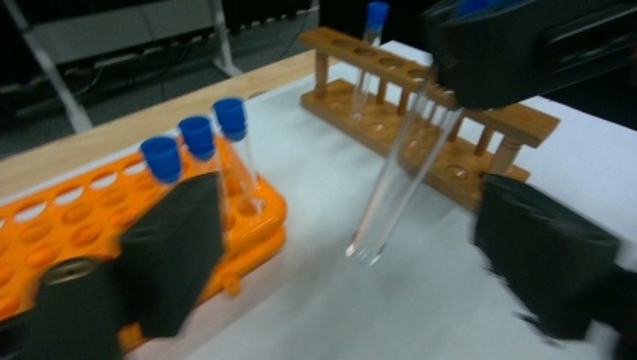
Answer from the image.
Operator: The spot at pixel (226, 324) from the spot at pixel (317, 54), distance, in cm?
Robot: Roughly 26.7 cm.
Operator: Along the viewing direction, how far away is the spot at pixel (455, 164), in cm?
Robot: Roughly 29.6 cm.
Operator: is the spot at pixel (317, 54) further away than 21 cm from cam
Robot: Yes.
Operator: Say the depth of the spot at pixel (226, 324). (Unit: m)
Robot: Roughly 0.206 m.
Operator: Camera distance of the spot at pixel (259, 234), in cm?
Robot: Roughly 20.7 cm.
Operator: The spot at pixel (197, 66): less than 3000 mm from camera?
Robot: Yes.
